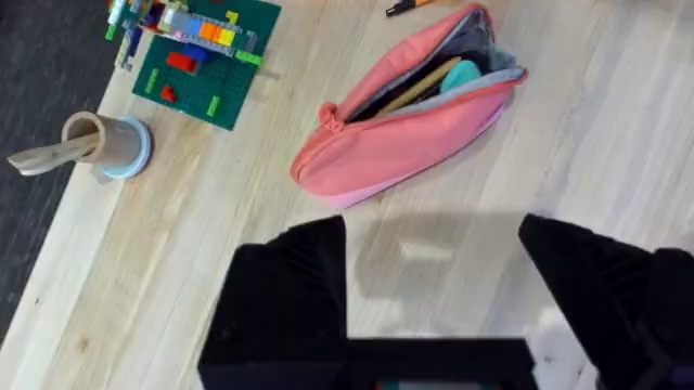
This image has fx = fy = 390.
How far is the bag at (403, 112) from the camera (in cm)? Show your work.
True size ≈ 21.9 cm
Edges: (298, 183), (499, 50)
Size in pixels = √((499 - 298)² + (183 - 50)²) = 241 px
Distance from the camera = focal length · true size / size in pixels = 390 · 21.9 / 241 = 35.4 cm
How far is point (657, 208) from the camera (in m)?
0.352
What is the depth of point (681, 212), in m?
0.347
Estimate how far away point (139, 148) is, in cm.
48.7
